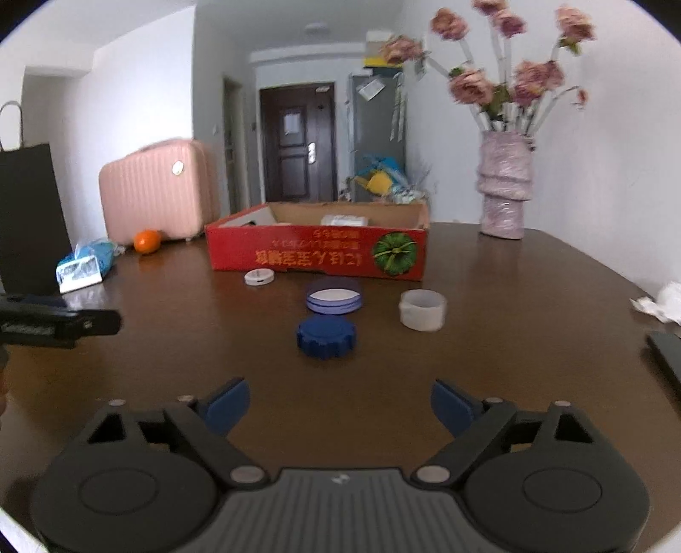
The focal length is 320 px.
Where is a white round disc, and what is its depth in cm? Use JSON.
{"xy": [258, 277], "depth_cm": 42.0}
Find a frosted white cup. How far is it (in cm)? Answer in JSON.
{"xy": [422, 309], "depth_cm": 29.3}
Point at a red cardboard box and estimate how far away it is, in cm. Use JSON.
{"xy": [315, 254], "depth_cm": 42.8}
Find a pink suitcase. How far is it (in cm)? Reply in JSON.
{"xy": [155, 192], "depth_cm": 60.8}
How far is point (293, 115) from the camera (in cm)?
420.8
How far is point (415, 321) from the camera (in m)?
0.301
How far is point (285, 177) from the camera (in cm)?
465.6
